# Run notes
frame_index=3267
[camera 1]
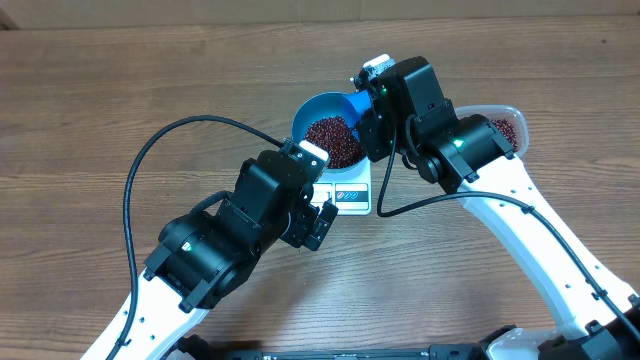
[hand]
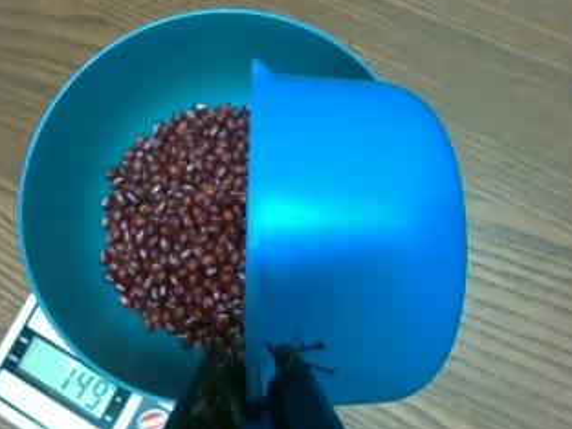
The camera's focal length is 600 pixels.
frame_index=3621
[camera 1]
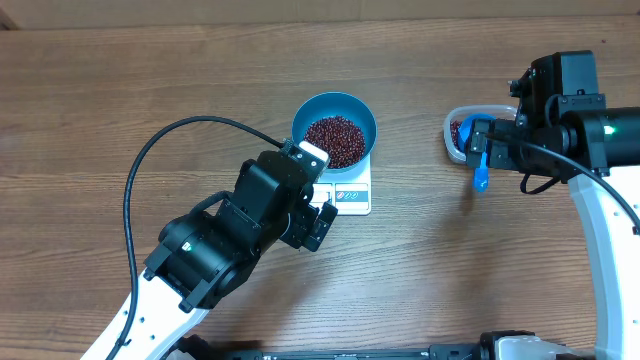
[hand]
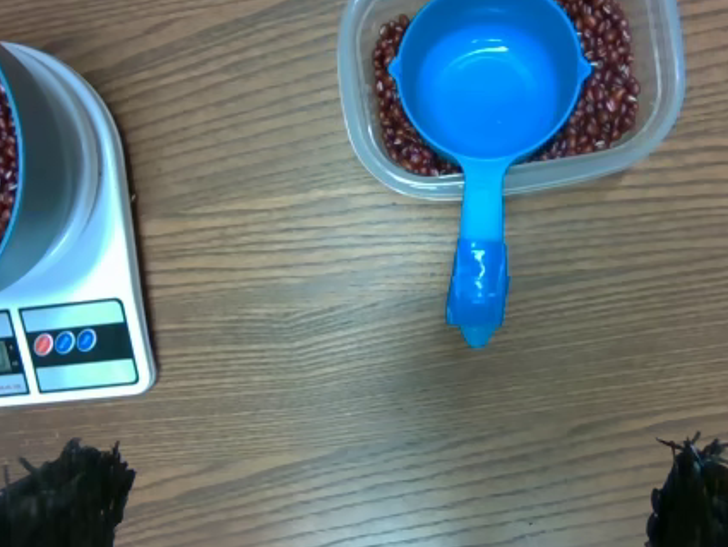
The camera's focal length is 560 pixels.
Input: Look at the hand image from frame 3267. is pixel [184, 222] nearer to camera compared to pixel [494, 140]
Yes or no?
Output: yes
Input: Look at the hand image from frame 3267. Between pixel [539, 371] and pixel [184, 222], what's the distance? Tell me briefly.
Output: About 205 mm.
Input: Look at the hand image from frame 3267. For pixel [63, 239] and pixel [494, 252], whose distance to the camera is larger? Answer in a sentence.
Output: Pixel [494, 252] is further.
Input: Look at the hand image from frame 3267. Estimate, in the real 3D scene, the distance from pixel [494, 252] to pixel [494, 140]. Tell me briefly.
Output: Approximately 67 mm.
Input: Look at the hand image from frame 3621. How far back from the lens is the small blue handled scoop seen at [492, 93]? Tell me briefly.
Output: About 295 mm from the camera.
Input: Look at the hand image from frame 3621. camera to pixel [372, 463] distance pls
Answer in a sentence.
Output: The depth is 349 mm.
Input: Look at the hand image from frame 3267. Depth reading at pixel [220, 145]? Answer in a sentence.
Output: It's 302 mm away.
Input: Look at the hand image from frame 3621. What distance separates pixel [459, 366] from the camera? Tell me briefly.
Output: Somewhere near 339 mm.
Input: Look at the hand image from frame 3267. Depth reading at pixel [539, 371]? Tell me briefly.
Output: Maybe 328 mm.
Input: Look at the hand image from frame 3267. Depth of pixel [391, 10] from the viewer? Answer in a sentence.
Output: Its depth is about 374 mm.
